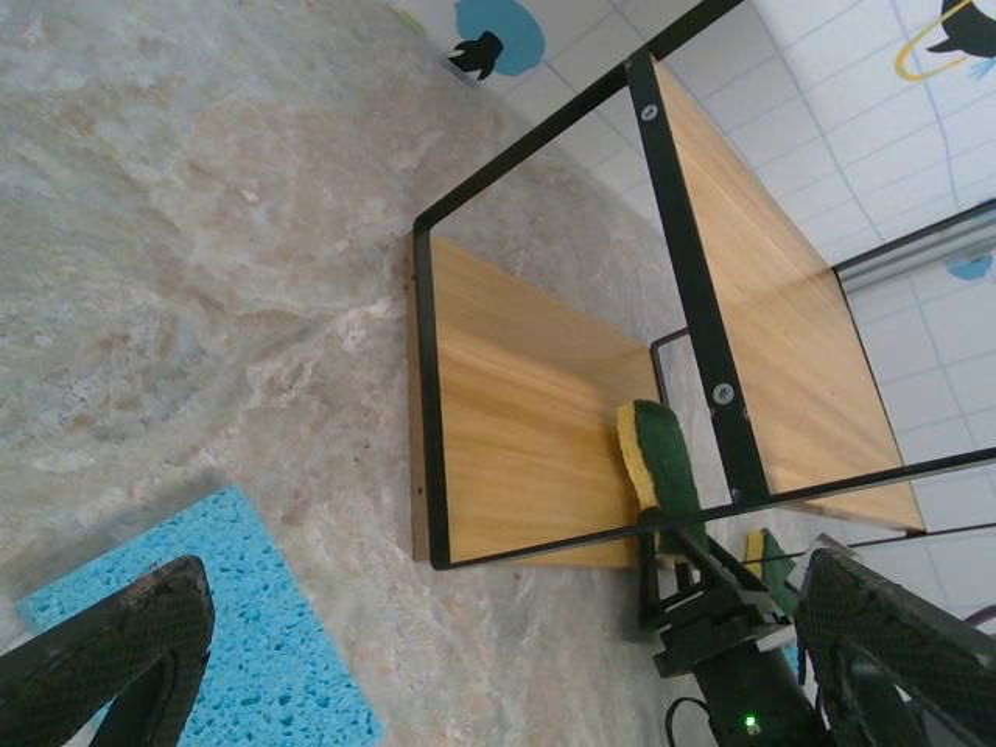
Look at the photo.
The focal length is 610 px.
Held up as a printed transparency and seen from its printed side, which side of the green sponge at (655, 452) would the light blue sponge at (277, 685) be on, left or right?
left
To make the green sponge at (655, 452) as far from the camera as the light blue sponge at (277, 685), which way would the green sponge at (655, 452) need to move, toward the camera or away from the camera?
toward the camera
After rotating the picture a whole turn, is the green sponge at (655, 452) on the right or left of the light blue sponge at (277, 685)?
right
Towing the light blue sponge at (277, 685) and the green sponge at (655, 452) away from the lens together, is the light blue sponge at (277, 685) the trailing one?
yes
